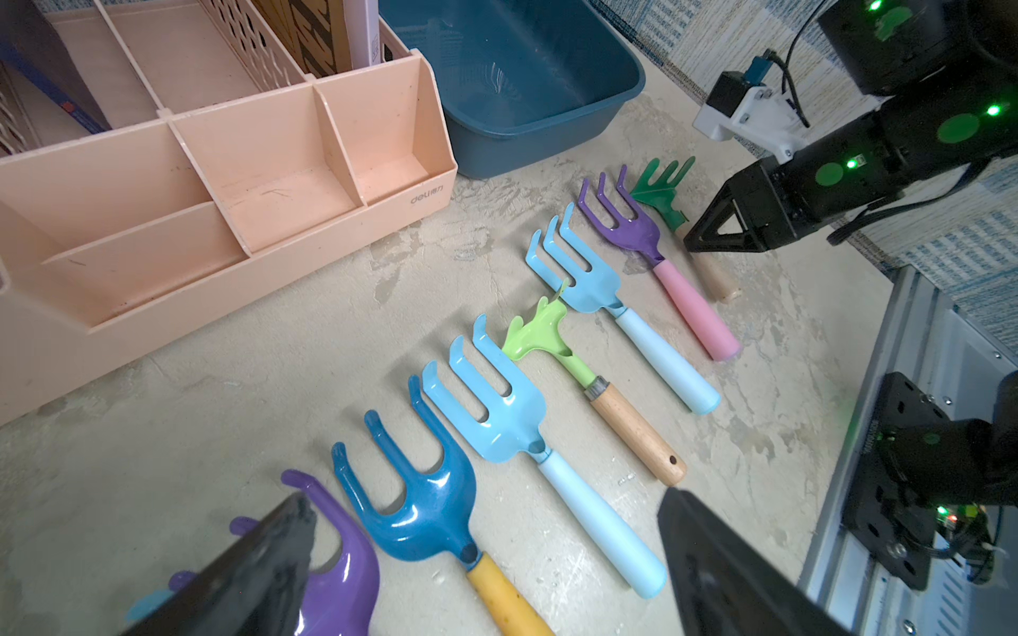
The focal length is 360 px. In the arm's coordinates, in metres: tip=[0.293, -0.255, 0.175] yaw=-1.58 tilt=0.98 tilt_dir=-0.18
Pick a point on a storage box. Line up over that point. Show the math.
Storage box: at (93, 279)
Where the gripper would land: (435, 511)
Error right in the image ≈ -0.191 m
Error up in the image ≈ 0.099 m
Image right, in the arm's axes = (cos(yaw), sin(yaw)) = (cos(-1.58), sin(-1.58)) = (-0.009, -1.000)
Image up, in the arm's axes = (-sin(yaw), cos(yaw)) = (1.000, -0.009)
Move = error right × image right + error up × image up = -0.191 × (-0.009, -1.000) + 0.099 × (1.000, -0.009) = (0.101, 0.190) m
New position = tip + move = (0.293, -0.255) + (0.101, 0.190) = (0.394, -0.065) m
Length of the move = √(0.101² + 0.190²) = 0.215 m
Lined up before moving (within 0.02 m)? 0.215 ≥ 0.02, so no
